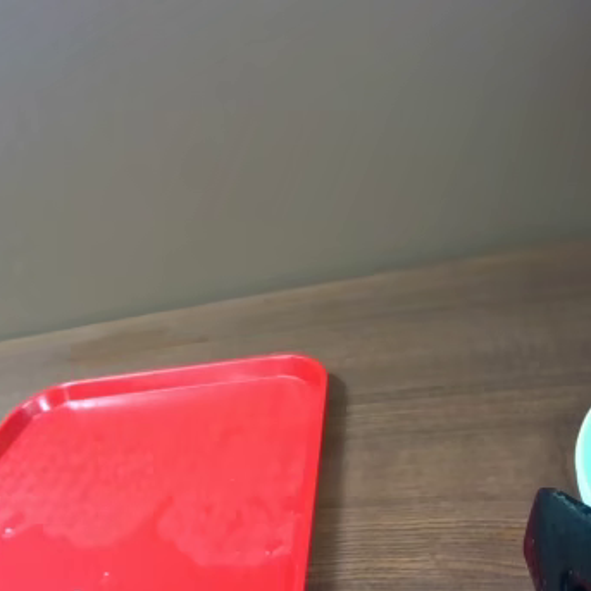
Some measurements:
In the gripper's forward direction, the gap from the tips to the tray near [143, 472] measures 25.1 centimetres.
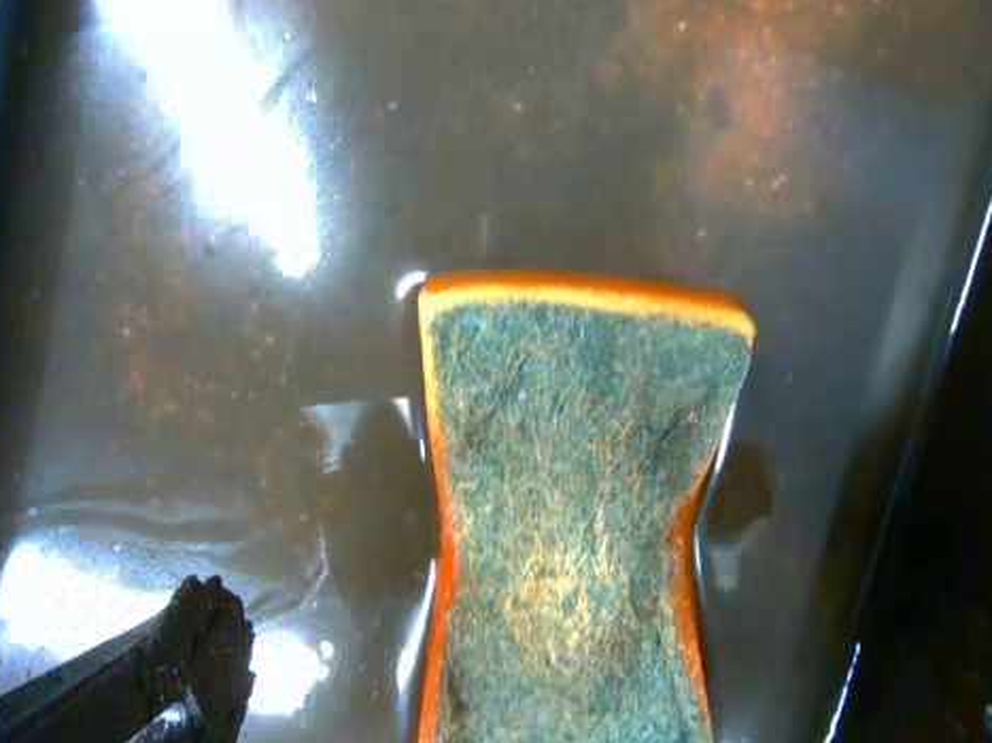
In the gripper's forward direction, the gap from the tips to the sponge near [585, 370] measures 2.8 centimetres.
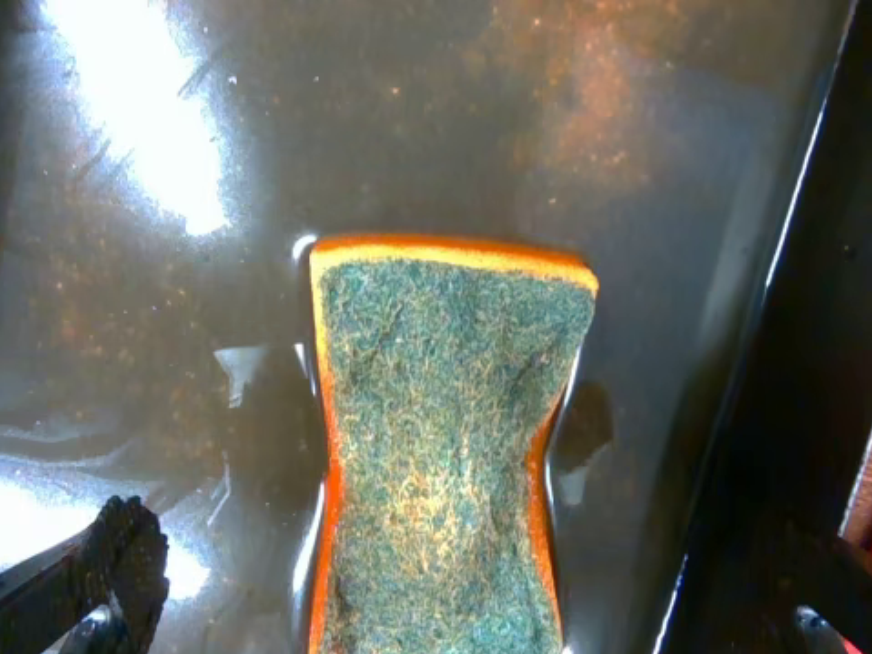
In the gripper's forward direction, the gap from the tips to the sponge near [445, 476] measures 1.7 centimetres.
